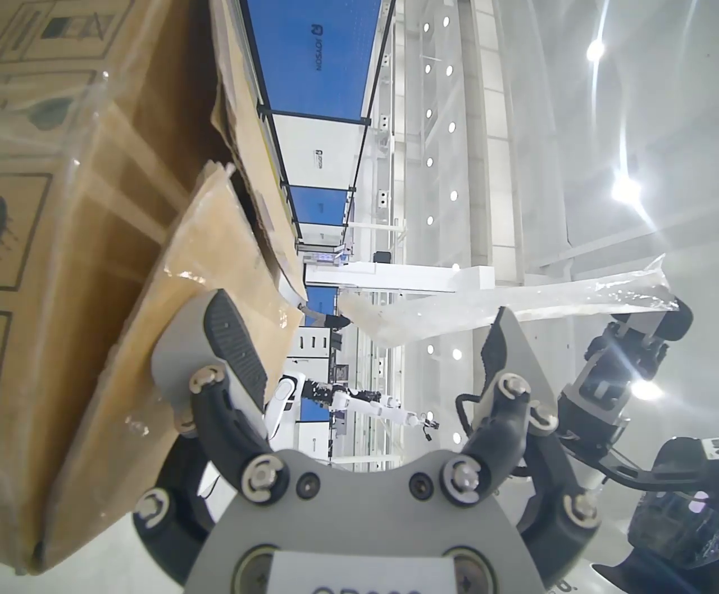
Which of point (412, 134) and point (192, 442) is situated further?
point (412, 134)

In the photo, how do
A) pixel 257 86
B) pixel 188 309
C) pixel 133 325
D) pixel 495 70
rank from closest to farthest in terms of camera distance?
pixel 133 325, pixel 188 309, pixel 257 86, pixel 495 70

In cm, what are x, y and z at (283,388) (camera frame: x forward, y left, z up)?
(215.0, 67.2, -73.6)

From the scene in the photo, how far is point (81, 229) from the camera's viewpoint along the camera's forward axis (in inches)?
2.64

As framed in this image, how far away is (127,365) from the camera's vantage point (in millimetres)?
72

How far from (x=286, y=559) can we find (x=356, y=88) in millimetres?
3013

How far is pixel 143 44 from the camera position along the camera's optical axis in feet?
0.262

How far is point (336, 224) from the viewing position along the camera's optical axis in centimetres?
486.4

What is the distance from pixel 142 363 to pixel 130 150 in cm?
6.8

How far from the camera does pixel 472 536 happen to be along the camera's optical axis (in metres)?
0.050

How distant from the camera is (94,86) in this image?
7.2cm

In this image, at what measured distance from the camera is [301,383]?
2.212 m

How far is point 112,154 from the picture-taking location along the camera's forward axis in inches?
2.95

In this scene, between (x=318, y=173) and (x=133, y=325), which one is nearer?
(x=133, y=325)

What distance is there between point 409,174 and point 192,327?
21.645 feet

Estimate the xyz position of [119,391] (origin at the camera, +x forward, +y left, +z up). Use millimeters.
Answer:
(71, 69, -26)

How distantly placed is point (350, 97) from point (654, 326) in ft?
9.704

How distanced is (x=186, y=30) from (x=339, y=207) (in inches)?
175.55

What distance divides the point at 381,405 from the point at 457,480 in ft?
7.055

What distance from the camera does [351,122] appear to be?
2682 mm

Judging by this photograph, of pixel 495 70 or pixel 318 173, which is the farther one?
pixel 495 70

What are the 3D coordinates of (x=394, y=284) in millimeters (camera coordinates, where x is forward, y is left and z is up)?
(5660, -581, 262)

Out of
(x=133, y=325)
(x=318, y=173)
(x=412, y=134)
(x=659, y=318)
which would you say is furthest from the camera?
(x=412, y=134)
